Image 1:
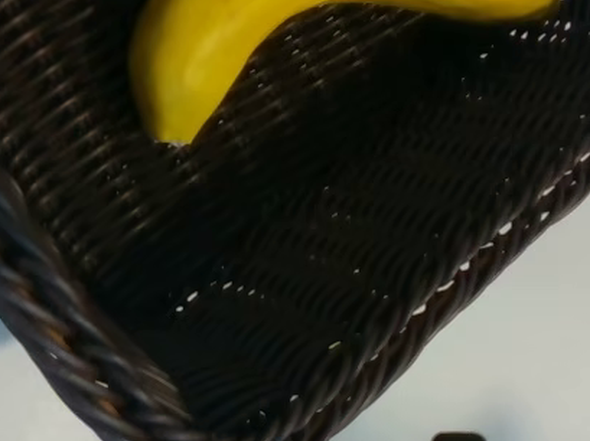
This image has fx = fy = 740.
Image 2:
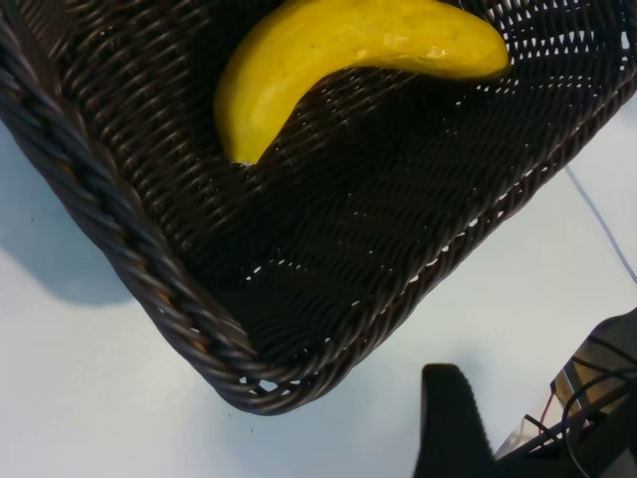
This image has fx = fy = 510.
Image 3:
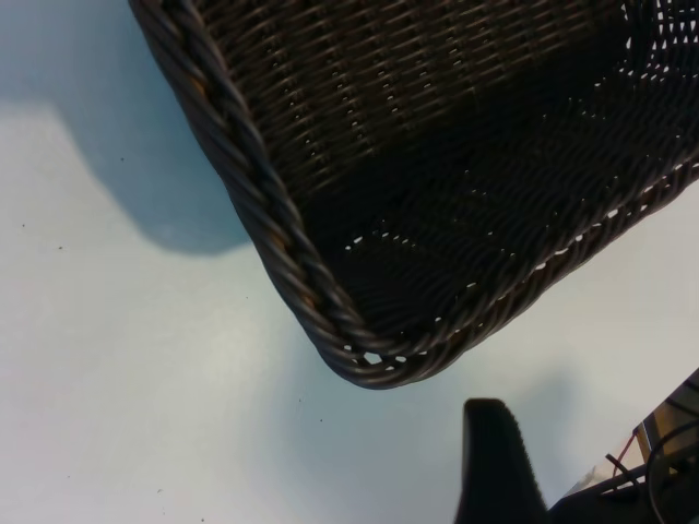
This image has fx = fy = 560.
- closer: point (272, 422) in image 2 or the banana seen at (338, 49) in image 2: the banana seen at (338, 49) in image 2
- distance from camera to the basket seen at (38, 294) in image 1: 10.7 centimetres
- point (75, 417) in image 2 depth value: 16.7 centimetres
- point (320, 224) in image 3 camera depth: 16.3 centimetres
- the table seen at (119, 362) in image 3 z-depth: 16.5 centimetres
